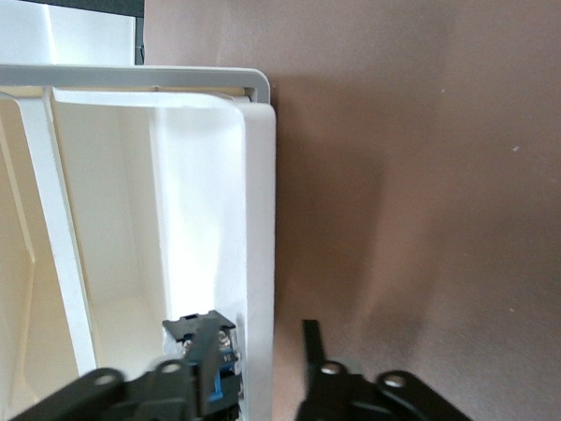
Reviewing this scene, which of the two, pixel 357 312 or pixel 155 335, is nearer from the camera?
pixel 357 312

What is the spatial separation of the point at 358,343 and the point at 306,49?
0.645 ft

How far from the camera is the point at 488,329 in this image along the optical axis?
0.505 ft

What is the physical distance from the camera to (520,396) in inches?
5.72

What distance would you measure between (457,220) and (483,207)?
0.014 metres

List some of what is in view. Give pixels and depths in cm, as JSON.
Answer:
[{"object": "drawer", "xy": [205, 222], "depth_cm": 25.2}]

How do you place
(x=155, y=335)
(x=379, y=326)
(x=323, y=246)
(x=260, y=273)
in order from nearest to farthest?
(x=260, y=273), (x=379, y=326), (x=323, y=246), (x=155, y=335)

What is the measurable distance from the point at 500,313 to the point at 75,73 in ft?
0.818

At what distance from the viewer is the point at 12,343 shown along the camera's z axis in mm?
351

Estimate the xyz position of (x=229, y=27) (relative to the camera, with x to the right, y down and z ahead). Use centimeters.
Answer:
(-4.8, -17.1, 33.9)

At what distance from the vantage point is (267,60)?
0.940 feet

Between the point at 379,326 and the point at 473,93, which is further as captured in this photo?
the point at 379,326

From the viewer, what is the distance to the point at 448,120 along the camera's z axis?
0.160 metres

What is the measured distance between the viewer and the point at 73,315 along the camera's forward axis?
26.3cm

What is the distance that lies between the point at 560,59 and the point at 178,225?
27.0 cm

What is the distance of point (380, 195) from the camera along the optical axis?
0.658 ft

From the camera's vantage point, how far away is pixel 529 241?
5.36 inches

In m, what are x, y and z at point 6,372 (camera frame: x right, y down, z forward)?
(-0.243, 0.144, 0.318)
